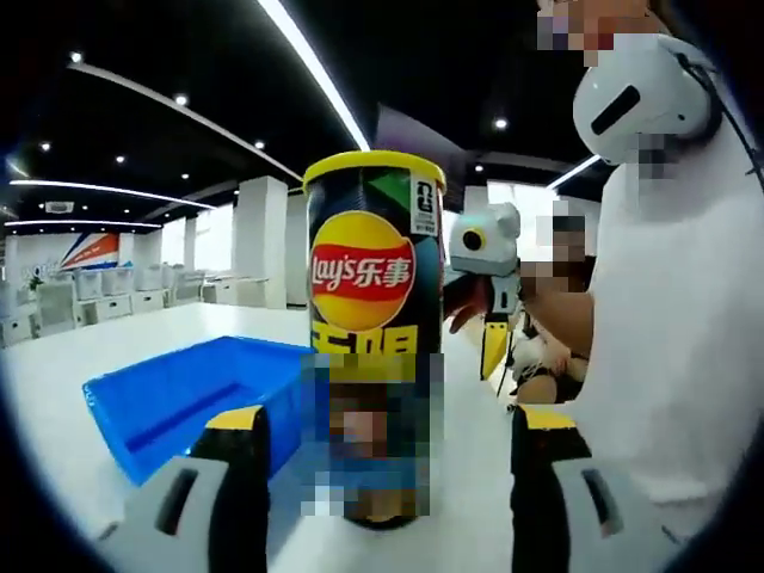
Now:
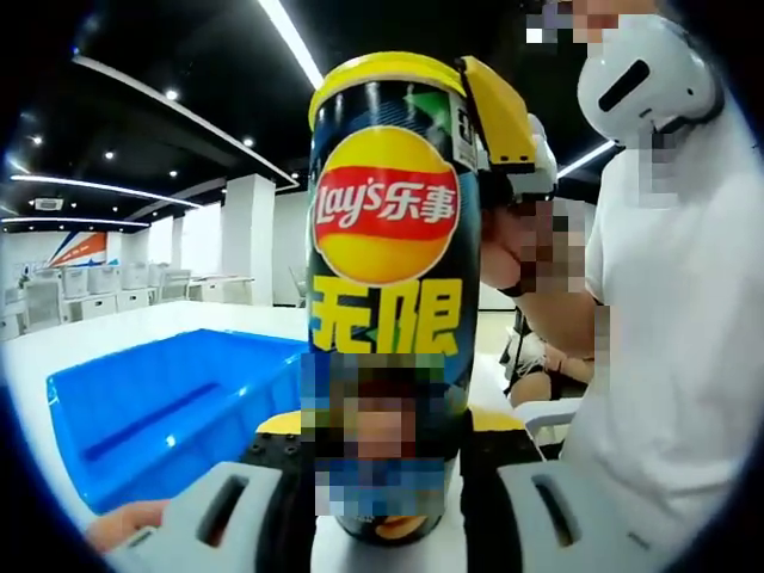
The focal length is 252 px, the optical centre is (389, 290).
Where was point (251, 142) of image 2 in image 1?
[262, 145]
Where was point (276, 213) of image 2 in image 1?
[289, 214]
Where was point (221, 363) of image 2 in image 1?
[243, 367]
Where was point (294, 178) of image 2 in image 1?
hidden
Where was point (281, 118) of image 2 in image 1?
[292, 121]
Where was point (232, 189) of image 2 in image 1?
[244, 190]
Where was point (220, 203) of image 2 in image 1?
[232, 204]
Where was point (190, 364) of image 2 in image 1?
[215, 368]
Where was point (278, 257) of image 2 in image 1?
[292, 257]
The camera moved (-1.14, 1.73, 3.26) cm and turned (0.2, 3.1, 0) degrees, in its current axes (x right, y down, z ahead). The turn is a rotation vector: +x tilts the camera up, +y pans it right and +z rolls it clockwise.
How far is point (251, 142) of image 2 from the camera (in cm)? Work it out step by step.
Same point in image 1: (262, 145)
Lens distortion: too large to triangulate
Estimated depth ≈ 274.6 cm
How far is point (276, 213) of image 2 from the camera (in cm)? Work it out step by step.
Same point in image 1: (289, 214)
Lens distortion: too large to triangulate
Estimated depth ≈ 473.4 cm
